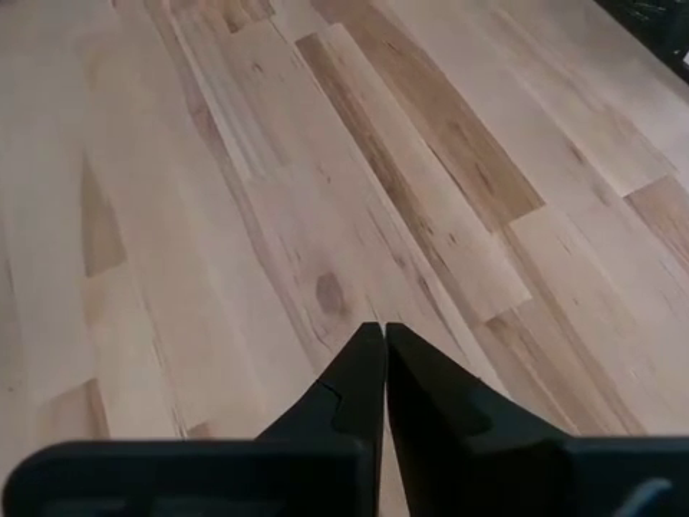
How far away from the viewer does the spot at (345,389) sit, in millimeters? Approx. 71 millimeters
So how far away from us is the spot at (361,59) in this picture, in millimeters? Approx. 370 millimeters
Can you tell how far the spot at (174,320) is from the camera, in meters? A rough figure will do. Approx. 0.30 meters
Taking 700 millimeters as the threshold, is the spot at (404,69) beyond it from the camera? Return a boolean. False
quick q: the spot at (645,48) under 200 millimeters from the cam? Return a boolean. False
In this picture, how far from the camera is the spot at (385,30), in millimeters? Approx. 379 millimeters
